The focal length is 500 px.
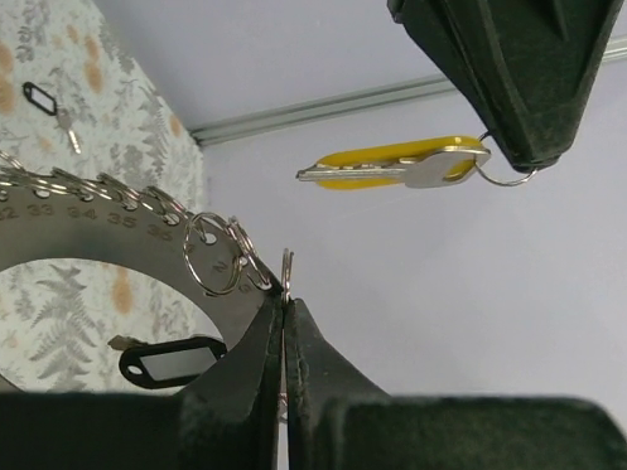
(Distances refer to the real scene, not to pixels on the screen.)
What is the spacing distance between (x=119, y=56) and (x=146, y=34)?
11.1cm

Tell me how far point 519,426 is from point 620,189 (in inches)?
35.00

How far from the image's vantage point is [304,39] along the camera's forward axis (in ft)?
2.67

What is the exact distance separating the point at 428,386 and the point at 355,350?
0.392 feet

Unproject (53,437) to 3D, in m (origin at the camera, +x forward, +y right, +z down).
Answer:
(0.031, -0.017, 0.014)

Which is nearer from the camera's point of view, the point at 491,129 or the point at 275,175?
the point at 491,129

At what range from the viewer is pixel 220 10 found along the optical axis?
74.8cm

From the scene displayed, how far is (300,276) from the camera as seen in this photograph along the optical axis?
84.0 cm

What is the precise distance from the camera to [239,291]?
0.14 meters

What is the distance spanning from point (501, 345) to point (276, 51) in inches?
23.11

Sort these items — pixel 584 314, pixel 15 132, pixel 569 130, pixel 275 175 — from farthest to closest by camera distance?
pixel 275 175, pixel 584 314, pixel 15 132, pixel 569 130

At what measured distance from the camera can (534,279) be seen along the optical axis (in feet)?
2.49

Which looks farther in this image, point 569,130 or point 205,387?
point 569,130

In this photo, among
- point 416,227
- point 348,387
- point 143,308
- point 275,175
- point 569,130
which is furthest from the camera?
point 275,175

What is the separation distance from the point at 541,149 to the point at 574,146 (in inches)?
31.50

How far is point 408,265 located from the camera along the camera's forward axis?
2.655ft

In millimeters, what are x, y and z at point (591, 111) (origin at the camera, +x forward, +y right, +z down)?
(852, 466, -208)

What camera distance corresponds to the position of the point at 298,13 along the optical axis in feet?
2.52

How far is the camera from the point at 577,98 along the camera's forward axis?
5.35 inches

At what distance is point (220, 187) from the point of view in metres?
0.95

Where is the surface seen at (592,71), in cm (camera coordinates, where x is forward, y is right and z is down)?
(13.7, 7.5, -4.4)

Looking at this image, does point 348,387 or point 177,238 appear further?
point 177,238

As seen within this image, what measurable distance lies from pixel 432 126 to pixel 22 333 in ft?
2.40
